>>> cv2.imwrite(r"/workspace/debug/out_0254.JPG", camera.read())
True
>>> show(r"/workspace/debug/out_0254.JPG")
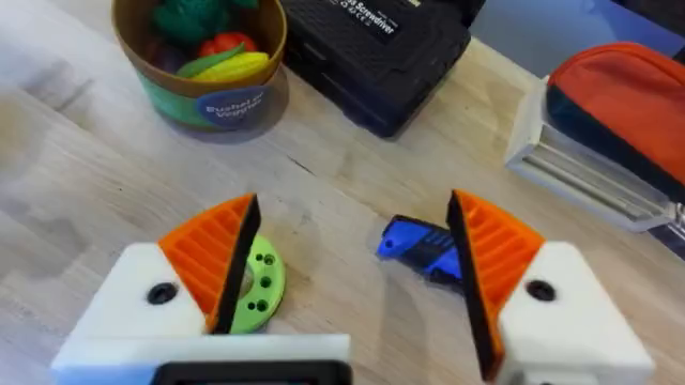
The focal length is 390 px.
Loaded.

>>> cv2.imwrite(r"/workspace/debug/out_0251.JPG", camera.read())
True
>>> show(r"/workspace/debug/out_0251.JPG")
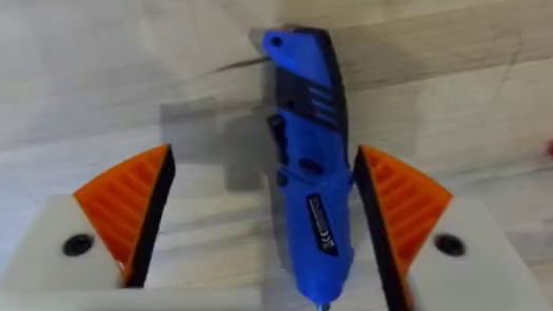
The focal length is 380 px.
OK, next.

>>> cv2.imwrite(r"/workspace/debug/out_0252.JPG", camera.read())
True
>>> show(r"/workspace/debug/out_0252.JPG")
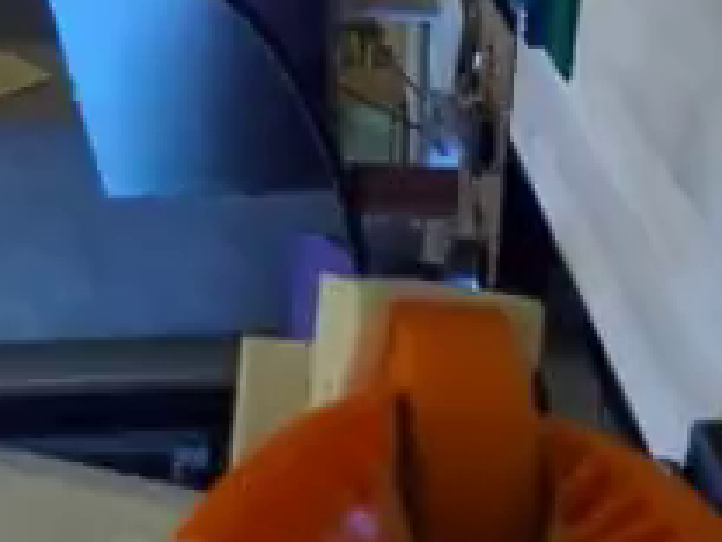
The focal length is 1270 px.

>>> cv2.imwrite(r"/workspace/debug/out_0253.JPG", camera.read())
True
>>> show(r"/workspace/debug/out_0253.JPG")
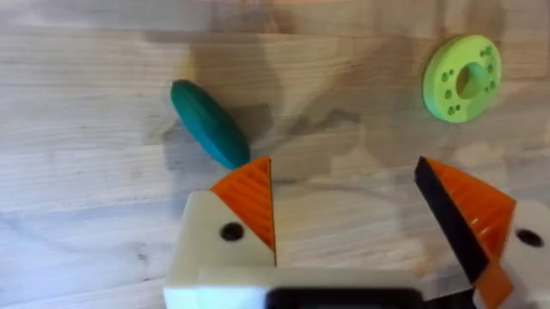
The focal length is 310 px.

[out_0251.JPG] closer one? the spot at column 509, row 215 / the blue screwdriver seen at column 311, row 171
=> Should be the blue screwdriver seen at column 311, row 171.
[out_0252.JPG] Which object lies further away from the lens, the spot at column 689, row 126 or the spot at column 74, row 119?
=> The more distant is the spot at column 74, row 119.
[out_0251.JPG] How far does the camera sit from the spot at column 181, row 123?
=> It's about 0.278 m away.
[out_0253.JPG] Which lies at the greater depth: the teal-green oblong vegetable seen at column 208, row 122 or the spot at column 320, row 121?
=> The spot at column 320, row 121, it's more distant.
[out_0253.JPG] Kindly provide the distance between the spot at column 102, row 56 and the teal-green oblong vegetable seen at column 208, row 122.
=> I'd say 0.092 m.
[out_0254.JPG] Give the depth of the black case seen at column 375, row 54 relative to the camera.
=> The camera is 0.404 m from the black case seen at column 375, row 54.
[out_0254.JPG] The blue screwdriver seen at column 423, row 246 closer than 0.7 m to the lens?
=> Yep
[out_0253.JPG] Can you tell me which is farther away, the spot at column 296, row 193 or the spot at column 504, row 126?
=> The spot at column 504, row 126, by depth.
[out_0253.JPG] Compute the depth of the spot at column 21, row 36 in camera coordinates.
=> The camera is 0.216 m from the spot at column 21, row 36.
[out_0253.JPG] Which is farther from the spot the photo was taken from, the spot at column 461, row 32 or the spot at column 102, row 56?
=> The spot at column 461, row 32 is the more distant one.
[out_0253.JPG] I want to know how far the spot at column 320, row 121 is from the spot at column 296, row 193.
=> approx 0.078 m
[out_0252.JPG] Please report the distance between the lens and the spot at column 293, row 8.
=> The spot at column 293, row 8 sits about 1.724 m away.
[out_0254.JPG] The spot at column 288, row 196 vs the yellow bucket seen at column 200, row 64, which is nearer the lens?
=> The yellow bucket seen at column 200, row 64, by the look of it.
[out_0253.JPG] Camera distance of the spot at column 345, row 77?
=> 0.301 m from the camera.
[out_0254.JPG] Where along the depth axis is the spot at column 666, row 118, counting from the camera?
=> It's about 0.387 m away.
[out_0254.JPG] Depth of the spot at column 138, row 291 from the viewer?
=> About 0.119 m from the camera.
